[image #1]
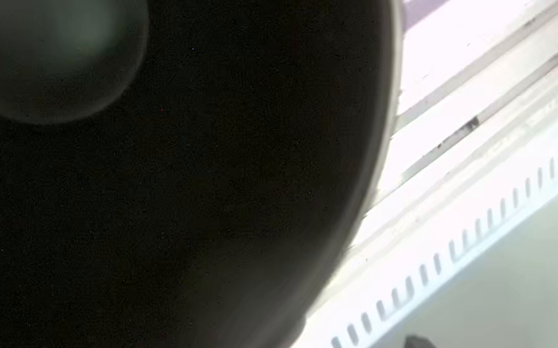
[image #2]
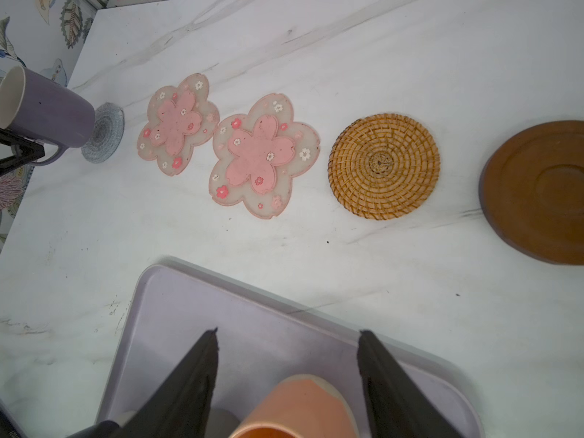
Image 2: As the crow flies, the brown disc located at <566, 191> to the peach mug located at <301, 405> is 25.7 centimeters.
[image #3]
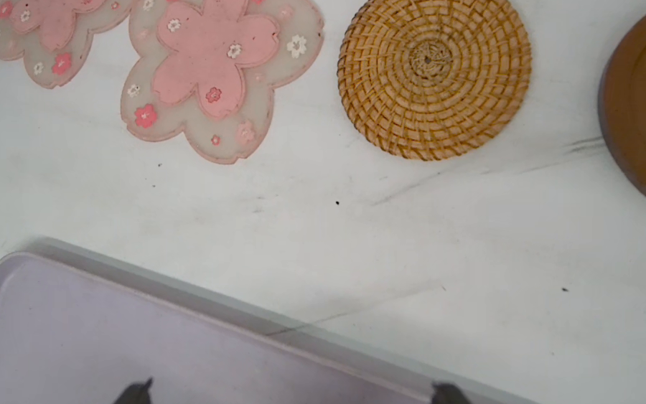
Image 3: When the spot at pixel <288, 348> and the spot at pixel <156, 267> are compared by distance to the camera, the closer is the spot at pixel <288, 348>.
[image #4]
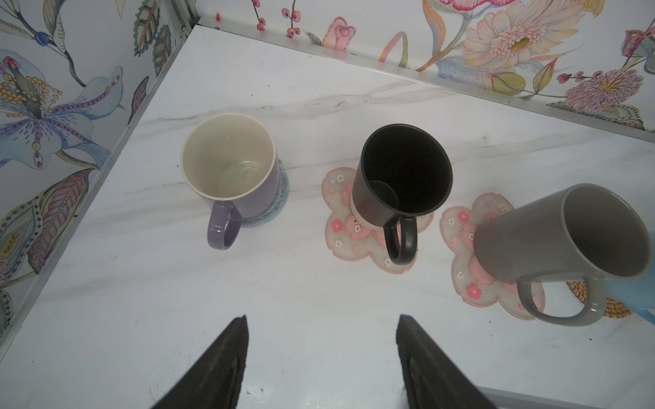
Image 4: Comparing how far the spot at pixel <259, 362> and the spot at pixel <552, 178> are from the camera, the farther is the spot at pixel <552, 178>.
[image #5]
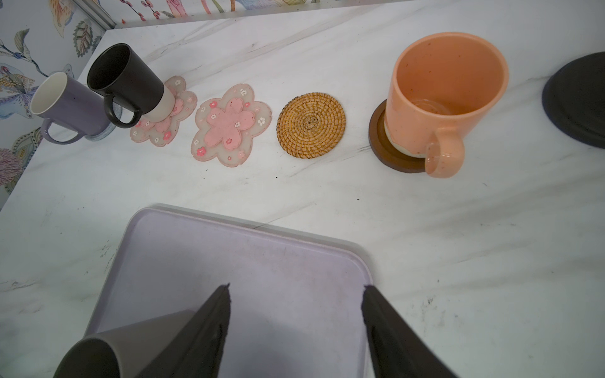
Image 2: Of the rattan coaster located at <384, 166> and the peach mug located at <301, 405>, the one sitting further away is the rattan coaster.
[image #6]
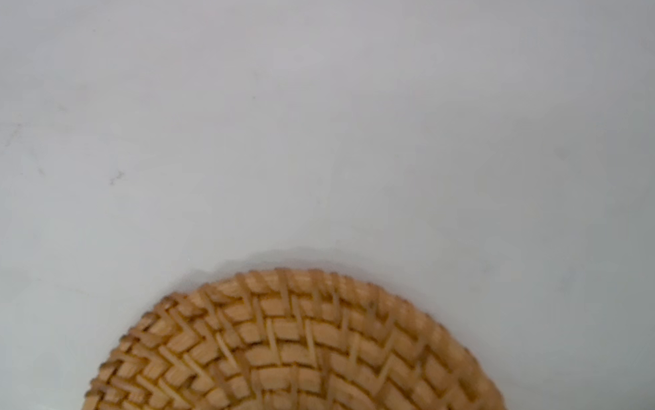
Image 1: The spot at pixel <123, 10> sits 12.5 centimeters from the camera.
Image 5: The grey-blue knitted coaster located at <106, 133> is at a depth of 44.9 centimeters.
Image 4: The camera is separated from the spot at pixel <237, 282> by 26.4 centimeters.
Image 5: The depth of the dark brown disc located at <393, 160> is 26.9 centimeters.
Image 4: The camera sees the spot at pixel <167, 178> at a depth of 29.3 centimeters.
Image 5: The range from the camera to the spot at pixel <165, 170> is 37.7 centimeters.
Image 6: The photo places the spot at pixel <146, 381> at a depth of 8.9 centimeters.
